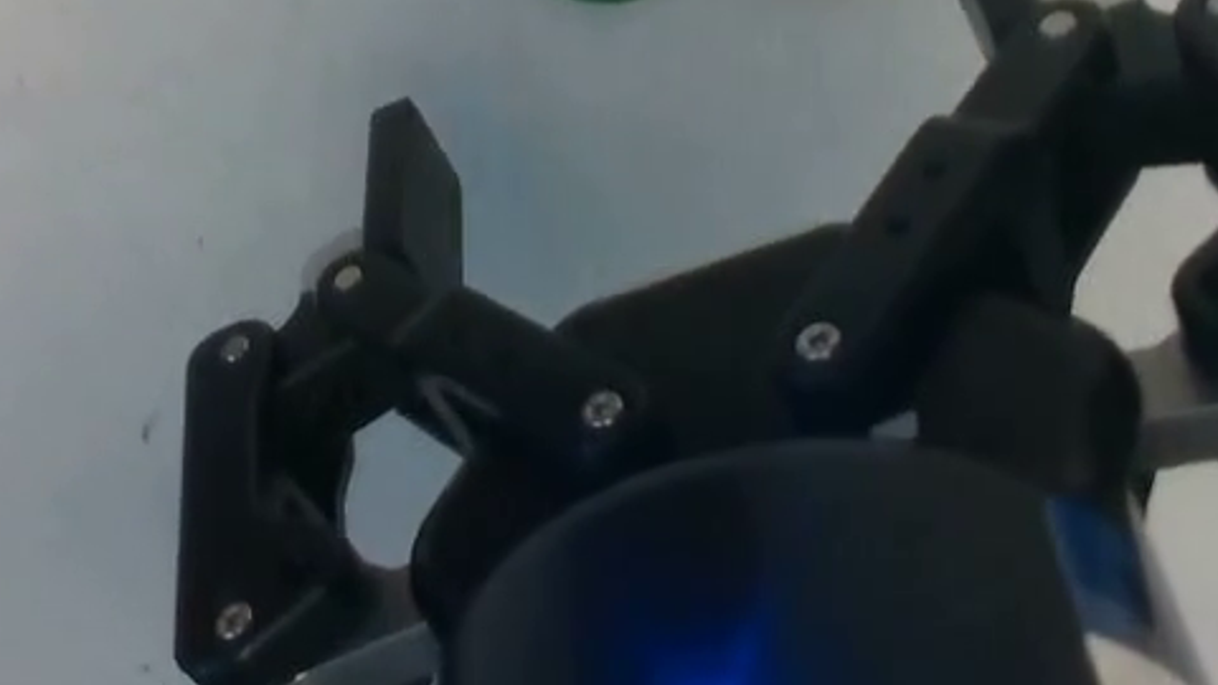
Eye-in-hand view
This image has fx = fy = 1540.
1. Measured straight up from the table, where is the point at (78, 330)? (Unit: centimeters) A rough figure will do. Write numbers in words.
Zero centimetres.
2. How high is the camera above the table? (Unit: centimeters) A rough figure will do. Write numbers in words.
Twenty-nine centimetres.
